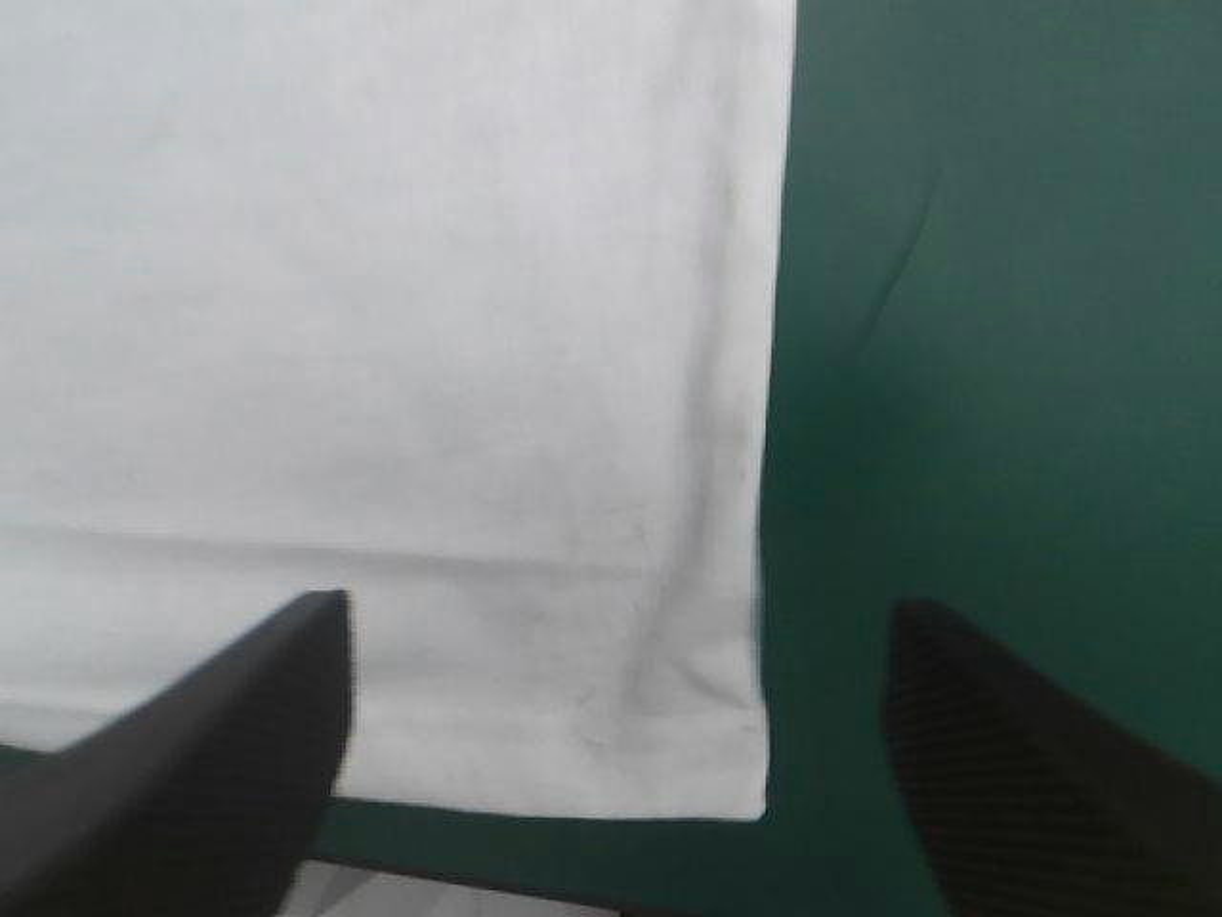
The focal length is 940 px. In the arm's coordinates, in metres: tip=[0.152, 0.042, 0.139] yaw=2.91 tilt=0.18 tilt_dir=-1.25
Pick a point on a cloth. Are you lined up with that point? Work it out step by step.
Cloth: at (388, 291)
Going straight down, the gripper lands at: (648, 504)
Offset right in the picture: about -0.052 m
Offset up in the picture: about 0.040 m
Picture right, in the arm's axes = (cos(yaw), sin(yaw)) = (cos(2.91), sin(2.91)) = (-0.973, 0.230)
Picture up, in the arm's axes = (-sin(yaw), cos(yaw)) = (-0.230, -0.973)
Move = offset right * picture right + offset up * picture up = -0.052 * (-0.973, 0.230) + 0.040 * (-0.230, -0.973) = (0.041, -0.051) m
Target = tip + move = (0.152, 0.042) + (0.041, -0.051) = (0.193, -0.009) m
Distance to move = sqrt(0.041^2 + (-0.051)^2) = 0.065 m
Lined up (within 0.02 m)? 0.065 >= 0.02, so no
